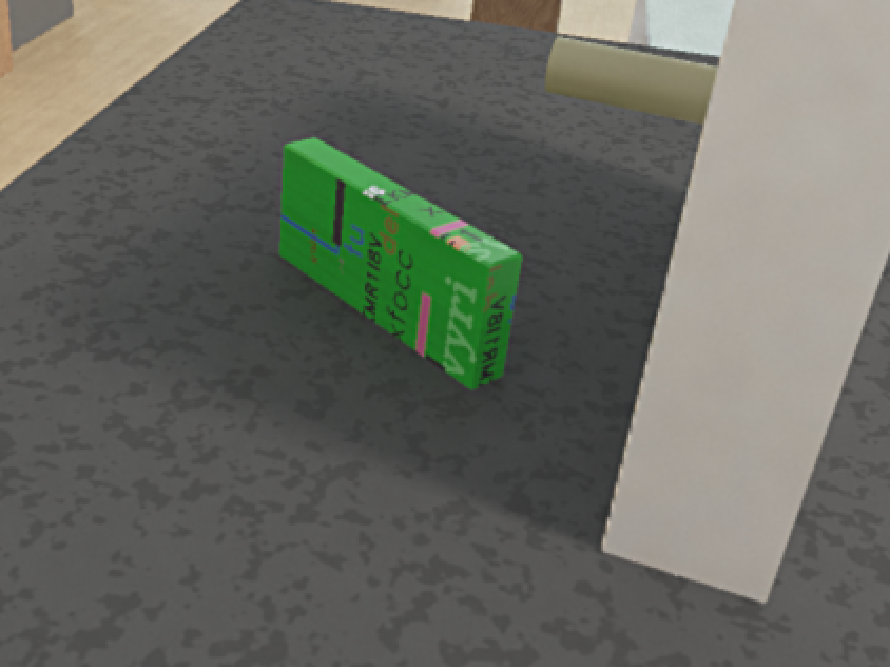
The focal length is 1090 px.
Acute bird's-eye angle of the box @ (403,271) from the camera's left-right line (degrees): 47 deg
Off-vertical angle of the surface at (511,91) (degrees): 90 deg
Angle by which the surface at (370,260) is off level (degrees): 90 deg
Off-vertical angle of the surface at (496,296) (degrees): 1 deg
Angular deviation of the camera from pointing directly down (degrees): 58 deg
